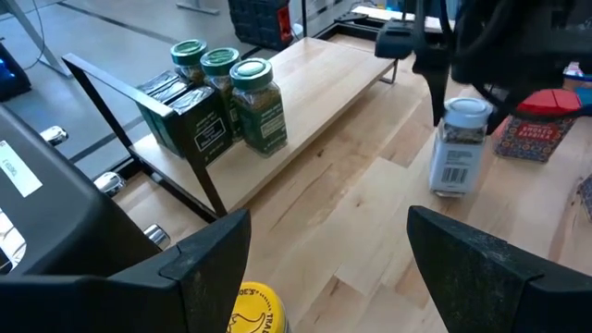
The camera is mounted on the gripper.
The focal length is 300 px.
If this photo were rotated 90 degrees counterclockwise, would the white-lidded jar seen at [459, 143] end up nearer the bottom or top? Top.
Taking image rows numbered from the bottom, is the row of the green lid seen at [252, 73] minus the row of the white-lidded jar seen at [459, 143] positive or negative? Positive.
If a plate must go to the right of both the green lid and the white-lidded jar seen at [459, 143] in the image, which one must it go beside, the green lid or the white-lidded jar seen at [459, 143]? The white-lidded jar.
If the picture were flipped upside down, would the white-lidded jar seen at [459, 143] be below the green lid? No.
